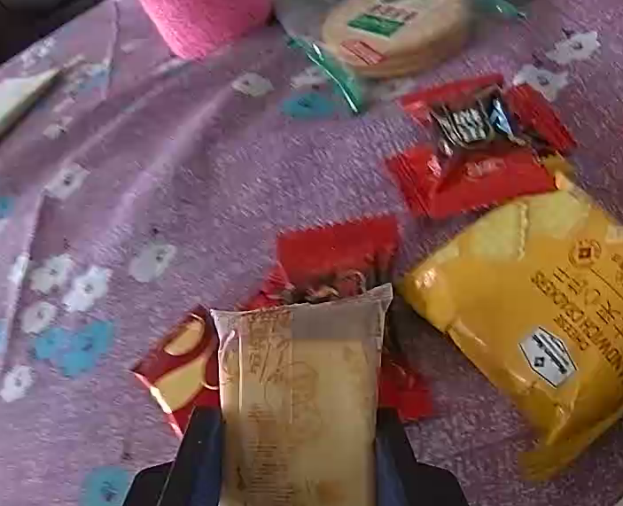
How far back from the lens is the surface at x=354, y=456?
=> Approx. 10.9 centimetres
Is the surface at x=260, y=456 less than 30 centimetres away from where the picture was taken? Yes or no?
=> Yes
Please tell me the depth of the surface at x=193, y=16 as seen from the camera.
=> Approx. 31.2 centimetres
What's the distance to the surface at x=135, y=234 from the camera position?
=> Approx. 23.3 centimetres
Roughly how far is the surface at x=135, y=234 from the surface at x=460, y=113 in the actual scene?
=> Approx. 14.6 centimetres
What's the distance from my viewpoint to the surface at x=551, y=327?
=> Approx. 11.2 centimetres
